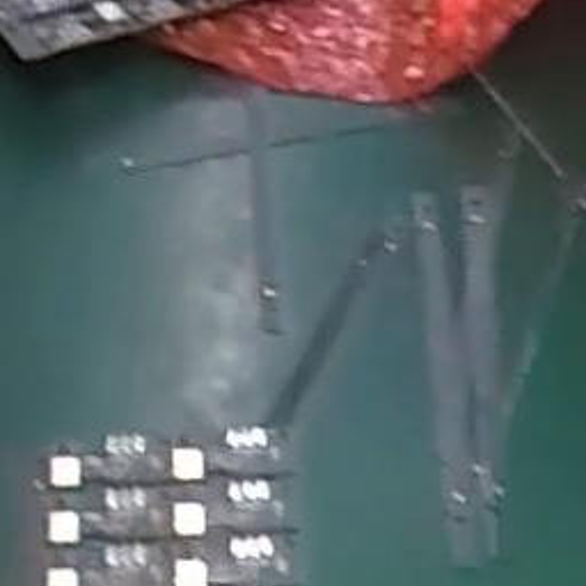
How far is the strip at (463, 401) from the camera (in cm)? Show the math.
Endpoints: (435, 196), (472, 569)
Physical size ≈ 8.4 cm
Apparent size = √((472 - 435)² + (569 - 196)²) = 375 px
Focal length ≈ 1300 px
Depth = focal length × physical size / apparent size = 1300 × 8.4 / 375 = 29.1 cm
